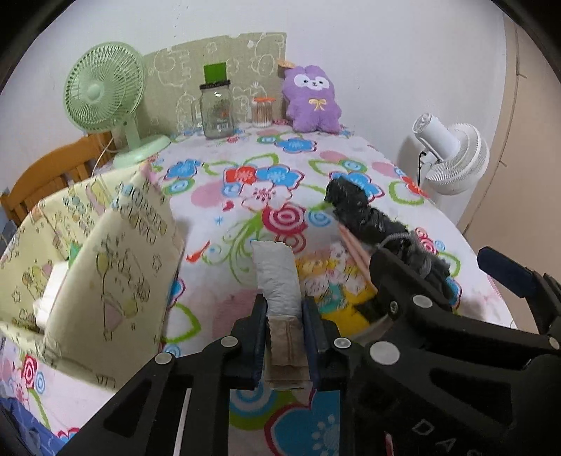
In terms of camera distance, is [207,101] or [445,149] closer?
[207,101]

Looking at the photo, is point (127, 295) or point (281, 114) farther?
point (281, 114)

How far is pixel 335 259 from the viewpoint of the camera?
0.165m

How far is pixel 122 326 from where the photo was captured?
90 millimetres

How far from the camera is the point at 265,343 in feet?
0.303

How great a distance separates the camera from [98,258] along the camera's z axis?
7.9cm

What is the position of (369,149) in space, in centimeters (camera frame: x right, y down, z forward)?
(18.3, -20.2, 39.7)

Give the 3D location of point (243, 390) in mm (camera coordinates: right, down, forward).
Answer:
(-26, 95, 116)

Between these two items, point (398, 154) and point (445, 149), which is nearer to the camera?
point (445, 149)

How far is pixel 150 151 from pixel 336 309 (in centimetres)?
52.5

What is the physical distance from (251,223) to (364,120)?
1.983 ft

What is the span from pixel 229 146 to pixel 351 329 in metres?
0.404

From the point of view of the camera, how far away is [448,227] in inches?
8.93

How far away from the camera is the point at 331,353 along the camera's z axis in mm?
71

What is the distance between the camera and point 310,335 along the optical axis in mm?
82

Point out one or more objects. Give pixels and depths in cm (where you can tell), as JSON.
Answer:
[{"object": "flowered tablecloth", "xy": [245, 150], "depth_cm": 37.7}, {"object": "purple plush", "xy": [311, 102], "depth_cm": 42.0}, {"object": "rolled cloth", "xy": [276, 276], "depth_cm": 11.2}, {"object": "small swab pot", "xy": [263, 112], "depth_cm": 46.9}, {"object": "pale yellow gift bag", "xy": [105, 266], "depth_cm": 8.3}, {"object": "glass jar", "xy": [215, 112]}]

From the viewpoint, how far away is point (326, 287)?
5.65 inches

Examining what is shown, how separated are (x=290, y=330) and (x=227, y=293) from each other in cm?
9.1
